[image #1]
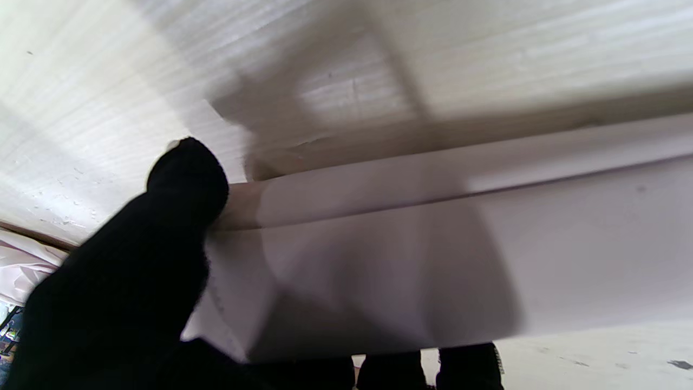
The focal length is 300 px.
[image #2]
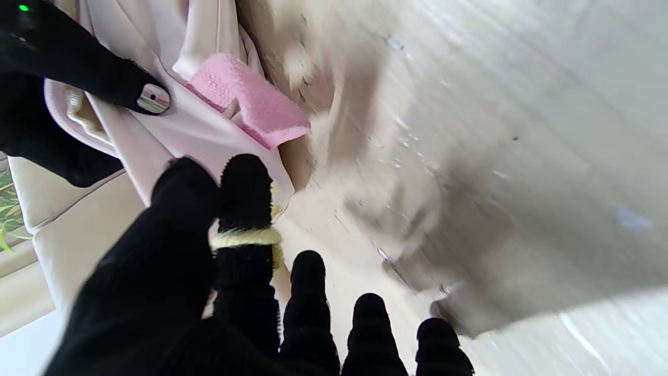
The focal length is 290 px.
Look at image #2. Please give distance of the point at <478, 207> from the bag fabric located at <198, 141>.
15.6cm

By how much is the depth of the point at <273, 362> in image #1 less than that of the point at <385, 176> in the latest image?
4.8cm

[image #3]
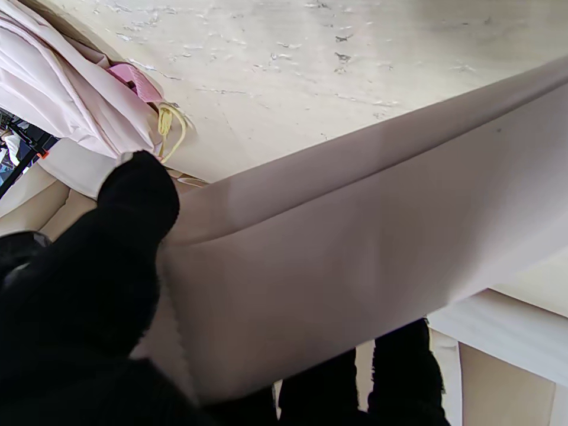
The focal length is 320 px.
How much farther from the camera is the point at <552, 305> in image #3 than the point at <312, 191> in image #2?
13.8cm

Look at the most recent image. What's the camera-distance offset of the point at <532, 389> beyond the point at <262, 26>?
16.8cm

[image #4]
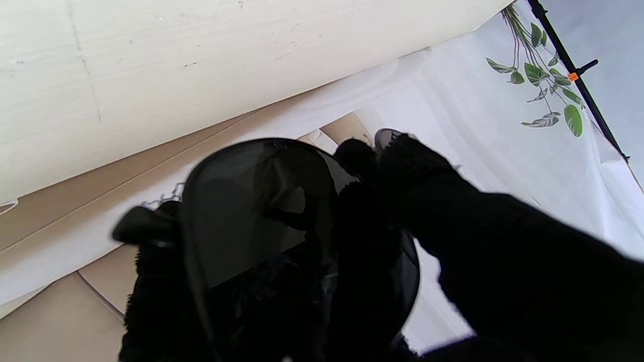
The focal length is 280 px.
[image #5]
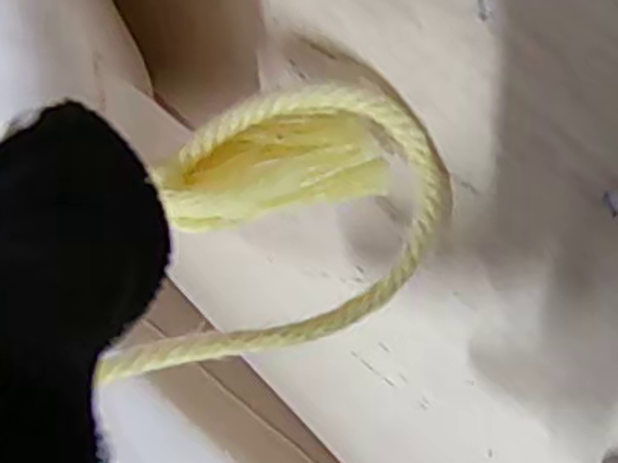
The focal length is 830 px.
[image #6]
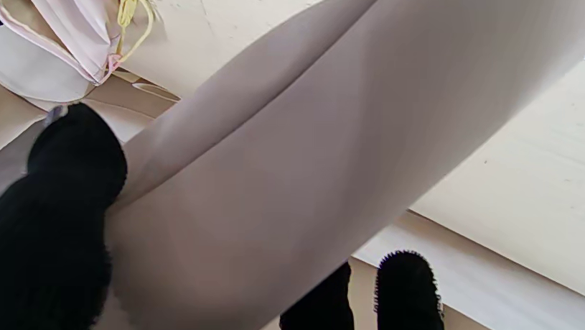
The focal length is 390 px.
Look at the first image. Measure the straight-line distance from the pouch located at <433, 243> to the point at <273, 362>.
6.7cm

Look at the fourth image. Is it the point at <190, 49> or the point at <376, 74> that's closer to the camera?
the point at <190, 49>

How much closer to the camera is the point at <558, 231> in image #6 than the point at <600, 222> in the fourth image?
32.1cm

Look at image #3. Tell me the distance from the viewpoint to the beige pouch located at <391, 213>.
11.1cm

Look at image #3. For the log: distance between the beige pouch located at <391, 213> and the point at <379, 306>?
3.1cm

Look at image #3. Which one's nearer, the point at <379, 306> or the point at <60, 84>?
the point at <379, 306>

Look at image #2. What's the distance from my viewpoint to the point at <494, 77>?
8.2cm

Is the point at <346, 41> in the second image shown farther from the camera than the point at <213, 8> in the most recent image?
nope

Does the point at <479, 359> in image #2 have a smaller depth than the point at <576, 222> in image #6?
yep

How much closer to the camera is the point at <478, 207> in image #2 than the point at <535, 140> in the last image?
17.0cm

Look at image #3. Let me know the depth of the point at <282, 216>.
10.7cm

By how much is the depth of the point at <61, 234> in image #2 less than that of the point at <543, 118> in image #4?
28.5cm

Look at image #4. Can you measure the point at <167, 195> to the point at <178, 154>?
6.7cm

